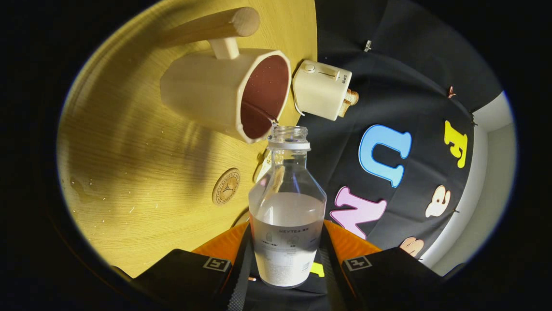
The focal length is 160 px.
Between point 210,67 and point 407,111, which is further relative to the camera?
point 407,111

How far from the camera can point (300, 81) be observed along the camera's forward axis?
389 mm

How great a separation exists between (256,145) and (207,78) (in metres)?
0.302

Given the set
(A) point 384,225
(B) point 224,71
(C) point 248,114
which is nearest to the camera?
(B) point 224,71

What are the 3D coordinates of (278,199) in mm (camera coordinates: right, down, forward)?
(2, 33, 100)

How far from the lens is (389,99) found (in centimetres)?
68.8

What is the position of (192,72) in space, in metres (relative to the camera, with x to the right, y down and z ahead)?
(-0.064, -0.070, 0.091)

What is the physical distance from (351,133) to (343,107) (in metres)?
0.302

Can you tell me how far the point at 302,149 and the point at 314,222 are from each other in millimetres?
58

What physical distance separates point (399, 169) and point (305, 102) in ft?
2.041

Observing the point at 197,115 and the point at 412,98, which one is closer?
the point at 197,115

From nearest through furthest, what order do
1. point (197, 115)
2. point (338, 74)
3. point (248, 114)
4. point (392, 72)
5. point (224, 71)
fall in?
1. point (224, 71)
2. point (197, 115)
3. point (248, 114)
4. point (338, 74)
5. point (392, 72)

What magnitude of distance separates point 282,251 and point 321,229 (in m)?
0.036

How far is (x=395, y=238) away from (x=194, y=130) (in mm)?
1043

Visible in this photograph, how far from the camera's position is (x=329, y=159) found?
0.715 meters

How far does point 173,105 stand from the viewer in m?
0.116

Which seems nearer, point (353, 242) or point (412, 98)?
point (353, 242)

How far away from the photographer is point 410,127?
0.645 m

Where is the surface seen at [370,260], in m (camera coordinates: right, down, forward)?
(0.052, 0.069, 0.058)

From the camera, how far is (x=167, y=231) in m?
0.164

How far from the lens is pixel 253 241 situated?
113 millimetres

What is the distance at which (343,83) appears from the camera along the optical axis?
359mm

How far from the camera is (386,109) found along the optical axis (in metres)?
0.687
